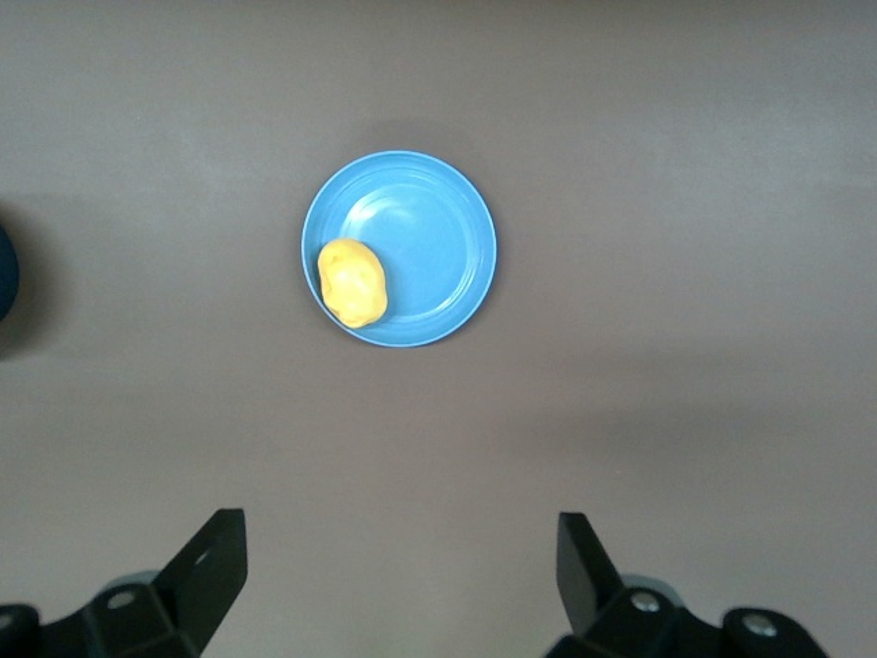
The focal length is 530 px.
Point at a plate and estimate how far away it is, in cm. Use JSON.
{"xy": [400, 202], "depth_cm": 55.2}
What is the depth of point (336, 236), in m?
0.56
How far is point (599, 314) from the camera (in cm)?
57.7
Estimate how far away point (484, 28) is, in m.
0.53
